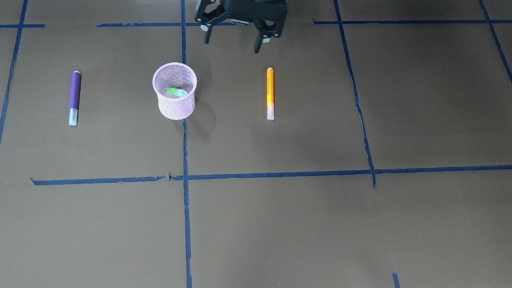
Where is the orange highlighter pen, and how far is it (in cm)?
(270, 74), 93.5 cm
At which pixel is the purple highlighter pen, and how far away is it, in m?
(75, 94), 0.892 m
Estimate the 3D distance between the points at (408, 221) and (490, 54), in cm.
51.5
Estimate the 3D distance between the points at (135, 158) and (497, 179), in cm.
78.2
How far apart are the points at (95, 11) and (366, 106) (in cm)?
70.2
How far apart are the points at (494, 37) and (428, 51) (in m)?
0.185
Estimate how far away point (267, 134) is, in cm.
88.4
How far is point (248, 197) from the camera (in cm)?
81.9
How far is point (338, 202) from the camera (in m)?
0.824
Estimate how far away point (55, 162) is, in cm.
83.7
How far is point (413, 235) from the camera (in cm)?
80.8
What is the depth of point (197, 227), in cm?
79.1
